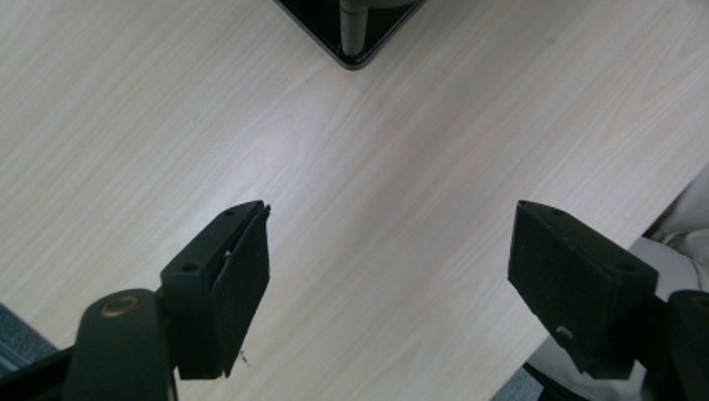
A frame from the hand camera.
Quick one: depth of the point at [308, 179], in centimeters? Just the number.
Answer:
26.2
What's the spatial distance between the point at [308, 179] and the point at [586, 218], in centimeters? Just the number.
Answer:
21.0
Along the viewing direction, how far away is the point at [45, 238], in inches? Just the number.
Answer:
10.1
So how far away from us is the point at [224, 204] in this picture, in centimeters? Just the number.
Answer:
26.1
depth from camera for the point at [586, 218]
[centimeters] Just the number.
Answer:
27.2
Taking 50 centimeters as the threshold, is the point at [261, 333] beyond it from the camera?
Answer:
No.
